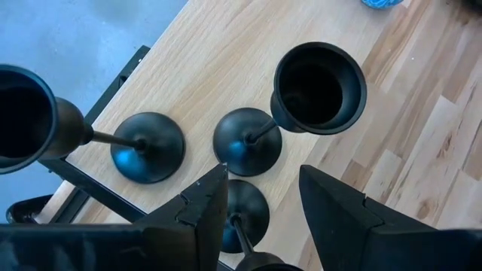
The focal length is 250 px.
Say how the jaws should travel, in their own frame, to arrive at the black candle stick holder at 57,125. Roughly 6.7 cm to the left, 3.4 cm up and 2.6 cm back.
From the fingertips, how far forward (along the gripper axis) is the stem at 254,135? Around 9.7 cm to go.
